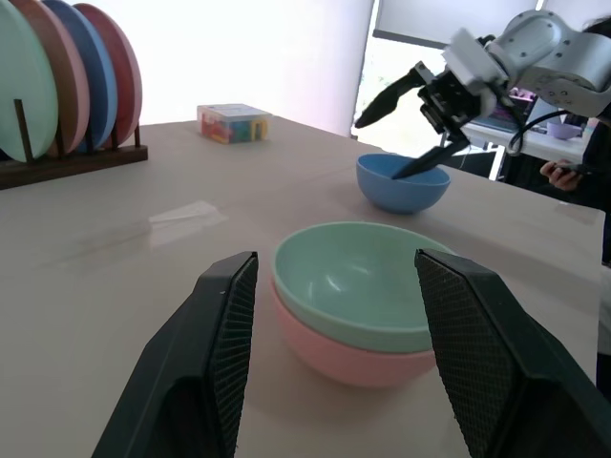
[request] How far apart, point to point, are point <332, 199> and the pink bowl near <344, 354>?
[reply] around 35.2 centimetres
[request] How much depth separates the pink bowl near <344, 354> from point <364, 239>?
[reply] around 11.1 centimetres
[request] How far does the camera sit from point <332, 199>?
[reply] around 53.2 centimetres
